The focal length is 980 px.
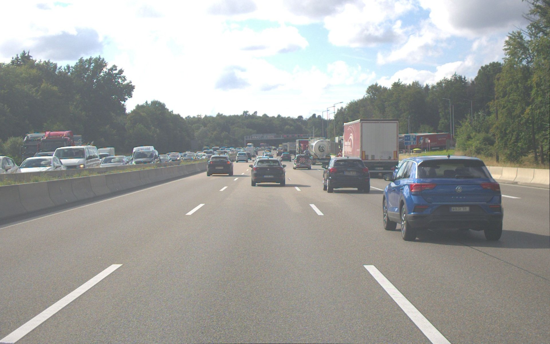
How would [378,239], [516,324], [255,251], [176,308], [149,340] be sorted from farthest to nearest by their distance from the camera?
[378,239], [255,251], [176,308], [516,324], [149,340]

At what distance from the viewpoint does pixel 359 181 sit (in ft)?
129

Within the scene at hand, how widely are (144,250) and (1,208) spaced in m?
8.49

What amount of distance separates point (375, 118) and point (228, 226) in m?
43.2

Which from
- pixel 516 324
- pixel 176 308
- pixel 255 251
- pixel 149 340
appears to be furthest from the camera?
pixel 255 251

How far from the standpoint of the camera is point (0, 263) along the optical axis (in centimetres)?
1407

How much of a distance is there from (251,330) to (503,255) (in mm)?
7558

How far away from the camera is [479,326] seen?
29.2 ft

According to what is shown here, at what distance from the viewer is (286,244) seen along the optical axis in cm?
1704

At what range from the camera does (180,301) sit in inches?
409

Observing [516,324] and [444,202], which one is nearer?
[516,324]

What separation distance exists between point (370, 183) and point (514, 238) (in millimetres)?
22912

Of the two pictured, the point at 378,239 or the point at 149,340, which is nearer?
the point at 149,340

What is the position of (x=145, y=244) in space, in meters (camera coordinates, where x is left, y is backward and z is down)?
(2.22, -17.11, 1.32)

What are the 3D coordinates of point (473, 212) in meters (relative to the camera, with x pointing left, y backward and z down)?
(-3.25, -15.93, 0.72)

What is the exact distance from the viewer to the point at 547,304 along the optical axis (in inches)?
402

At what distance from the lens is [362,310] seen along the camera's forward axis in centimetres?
969

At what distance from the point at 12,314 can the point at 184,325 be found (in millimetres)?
1812

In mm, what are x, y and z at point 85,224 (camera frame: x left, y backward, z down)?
(4204, -21942, 1244)

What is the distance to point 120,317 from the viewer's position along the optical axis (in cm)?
934

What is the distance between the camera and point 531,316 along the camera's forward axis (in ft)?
30.9

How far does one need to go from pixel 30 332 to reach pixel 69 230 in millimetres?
11588
